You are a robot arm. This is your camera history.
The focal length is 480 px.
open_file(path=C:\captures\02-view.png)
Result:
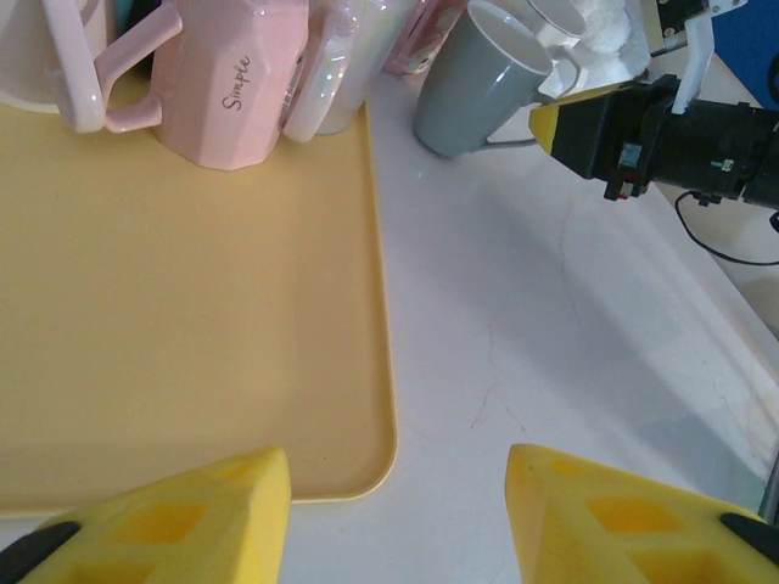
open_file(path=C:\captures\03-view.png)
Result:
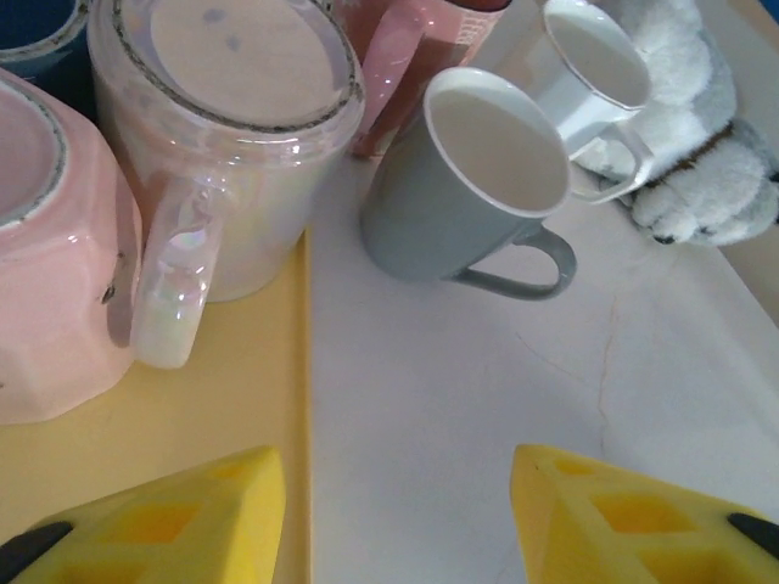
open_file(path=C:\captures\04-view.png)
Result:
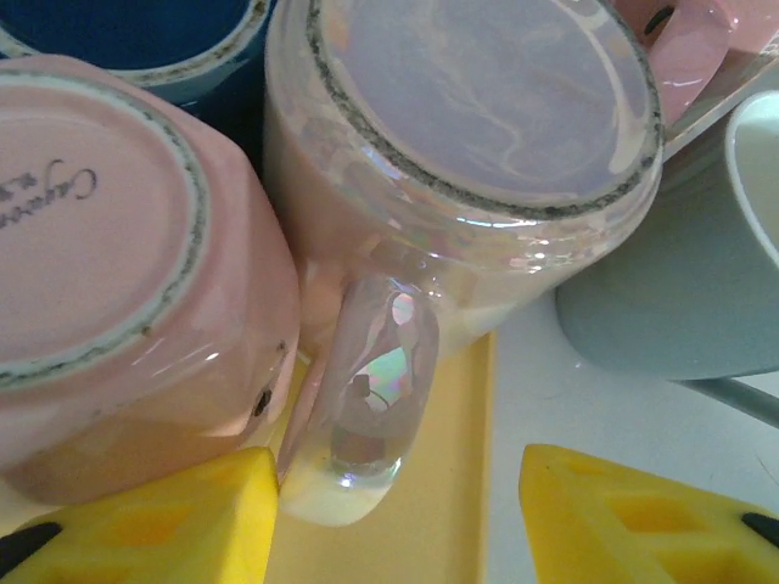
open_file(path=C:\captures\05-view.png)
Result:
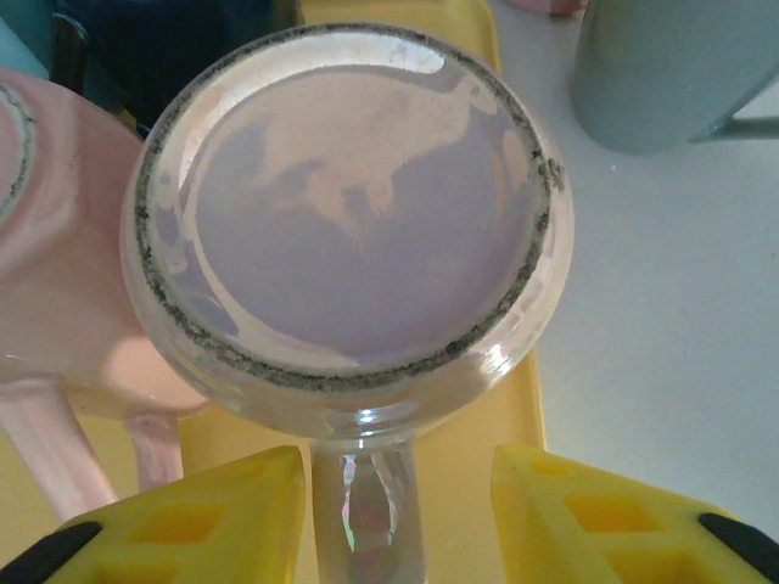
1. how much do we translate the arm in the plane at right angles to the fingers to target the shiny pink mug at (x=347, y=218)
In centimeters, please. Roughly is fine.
left: 1, then up: 5
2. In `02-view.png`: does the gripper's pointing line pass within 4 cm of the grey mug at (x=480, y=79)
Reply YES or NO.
NO
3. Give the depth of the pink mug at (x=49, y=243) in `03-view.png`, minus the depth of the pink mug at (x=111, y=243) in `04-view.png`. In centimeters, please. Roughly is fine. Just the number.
5
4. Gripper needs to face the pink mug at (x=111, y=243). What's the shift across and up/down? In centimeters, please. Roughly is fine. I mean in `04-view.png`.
left: 4, then up: 5
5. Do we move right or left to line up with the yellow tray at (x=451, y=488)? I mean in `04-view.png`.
right
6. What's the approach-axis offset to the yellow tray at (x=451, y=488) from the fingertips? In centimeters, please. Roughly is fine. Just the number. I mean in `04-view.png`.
6
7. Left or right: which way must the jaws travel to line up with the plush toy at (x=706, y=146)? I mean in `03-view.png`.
right
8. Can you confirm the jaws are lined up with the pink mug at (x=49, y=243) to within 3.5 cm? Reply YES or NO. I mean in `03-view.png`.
NO
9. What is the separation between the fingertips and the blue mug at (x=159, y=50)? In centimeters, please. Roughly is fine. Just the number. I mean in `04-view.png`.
10
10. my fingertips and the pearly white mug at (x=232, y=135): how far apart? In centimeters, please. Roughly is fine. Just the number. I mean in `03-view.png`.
10
